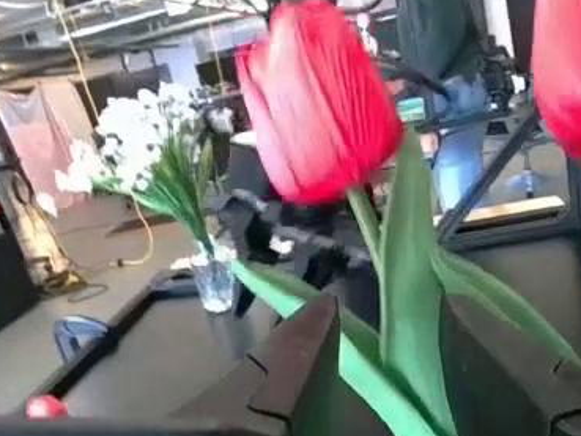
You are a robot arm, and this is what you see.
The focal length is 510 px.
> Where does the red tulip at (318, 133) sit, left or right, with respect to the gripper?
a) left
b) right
a
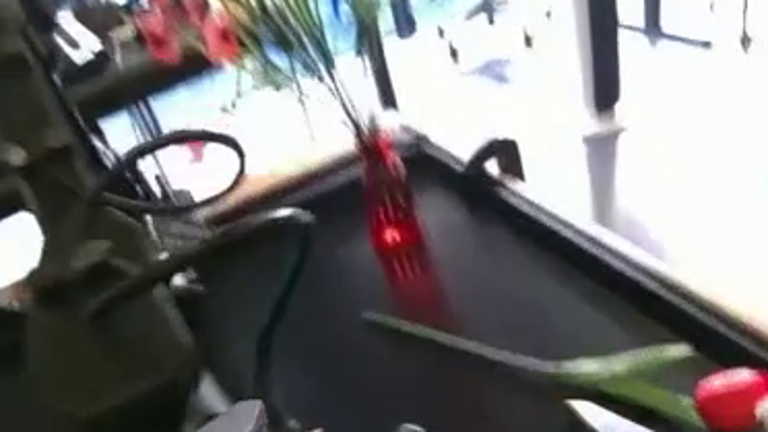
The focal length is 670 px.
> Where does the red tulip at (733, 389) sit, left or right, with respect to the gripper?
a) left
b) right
b
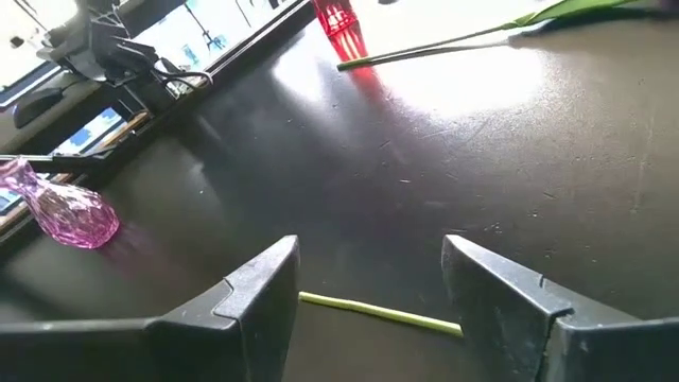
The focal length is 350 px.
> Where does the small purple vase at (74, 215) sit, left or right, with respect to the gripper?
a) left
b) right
a
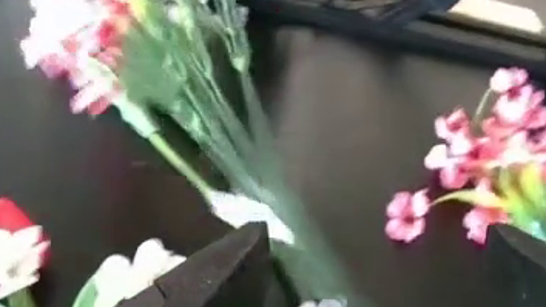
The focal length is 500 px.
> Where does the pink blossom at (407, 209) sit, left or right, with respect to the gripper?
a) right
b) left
a
